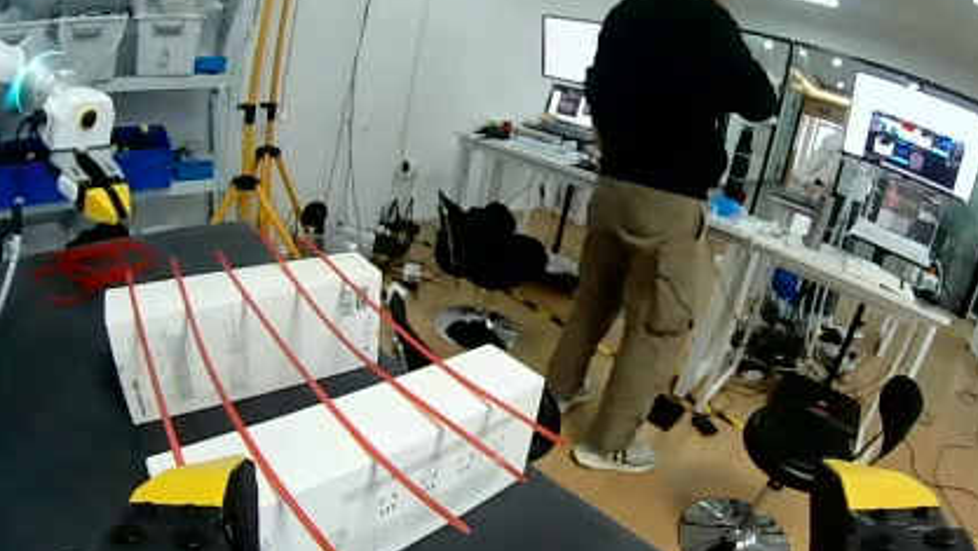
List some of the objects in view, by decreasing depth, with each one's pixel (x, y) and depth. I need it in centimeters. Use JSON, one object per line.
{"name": "computer monitor", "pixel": [568, 45], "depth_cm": 248.0}
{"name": "black office chair", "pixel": [484, 247], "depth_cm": 194.6}
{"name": "white plastic bin", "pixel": [165, 45], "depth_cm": 132.2}
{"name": "white rectangular box", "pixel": [245, 357], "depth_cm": 39.1}

